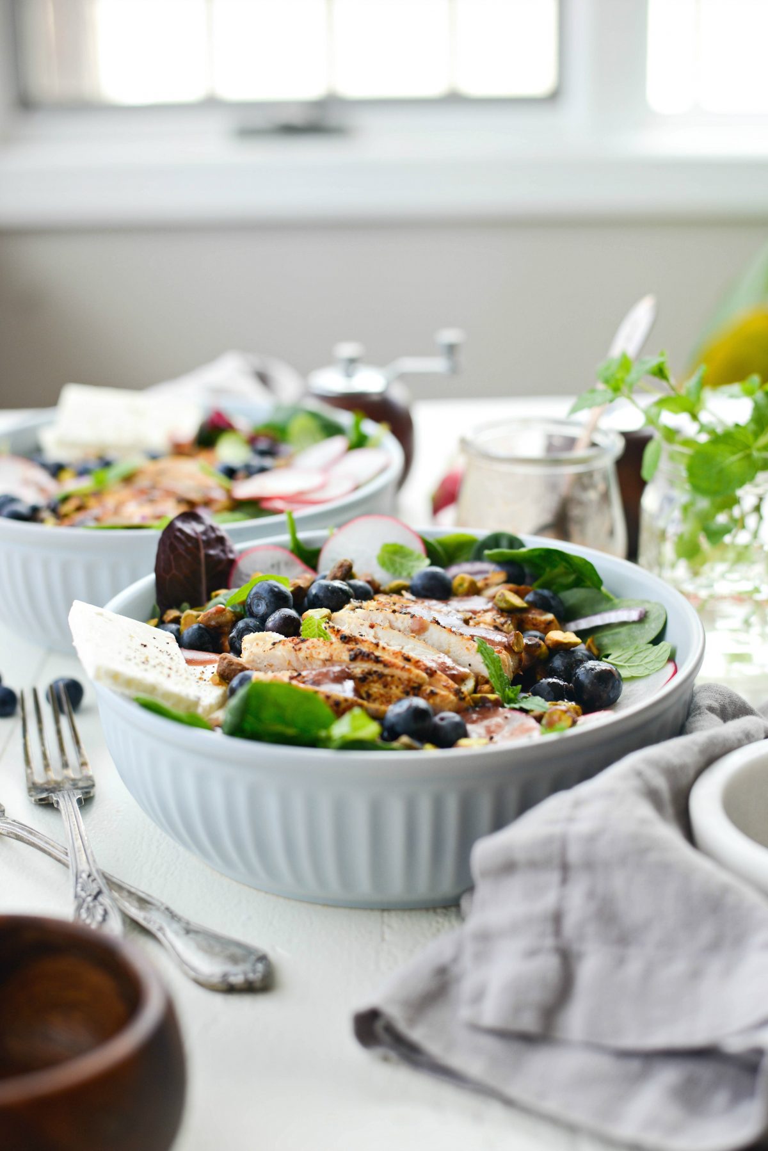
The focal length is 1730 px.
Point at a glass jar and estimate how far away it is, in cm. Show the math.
Position in the image: (544, 482)
Edges: (465, 463), (621, 502)
Apparent size = √((621 - 465)² + (502 - 463)²) = 161 px
Physical size ≈ 6.7 cm
Depth = focal length × physical size / apparent size = 1730 × 6.7 / 161 = 72.0 cm
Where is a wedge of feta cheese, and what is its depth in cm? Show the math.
Position in the image: (115, 422)
Edges: (40, 429), (201, 418)
Apparent size = √((201 - 40)² + (429 - 418)²) = 161 px
Physical size ≈ 8.1 cm
Depth = focal length × physical size / apparent size = 1730 × 8.1 / 161 = 87.0 cm
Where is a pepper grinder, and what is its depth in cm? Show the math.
Position in the image: (383, 383)
Edges: (312, 395), (457, 369)
Apparent size = √((457 - 312)² + (395 - 369)²) = 147 px
Physical size ≈ 7.8 cm
Depth = focal length × physical size / apparent size = 1730 × 7.8 / 147 = 91.8 cm
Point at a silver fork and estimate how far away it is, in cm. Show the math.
Position in the image: (67, 803)
Edges: (34, 689), (104, 930)
Apparent size = √((104 - 34)² + (930 - 689)²) = 251 px
Physical size ≈ 7.9 cm
Depth = focal length × physical size / apparent size = 1730 × 7.9 / 251 = 54.5 cm
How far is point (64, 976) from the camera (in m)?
0.450
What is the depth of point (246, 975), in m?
0.504
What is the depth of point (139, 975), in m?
0.441
